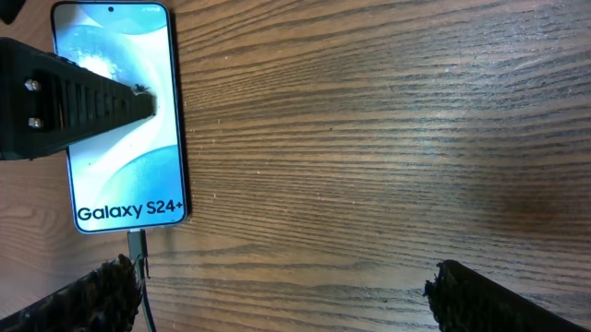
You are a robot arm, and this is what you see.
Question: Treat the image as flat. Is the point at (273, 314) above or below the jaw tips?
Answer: below

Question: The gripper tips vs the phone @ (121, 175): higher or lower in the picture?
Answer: lower

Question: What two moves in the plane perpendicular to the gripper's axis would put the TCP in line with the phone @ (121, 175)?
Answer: 124 millimetres left, 25 millimetres down

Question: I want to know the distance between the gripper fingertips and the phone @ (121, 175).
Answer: 173 millimetres

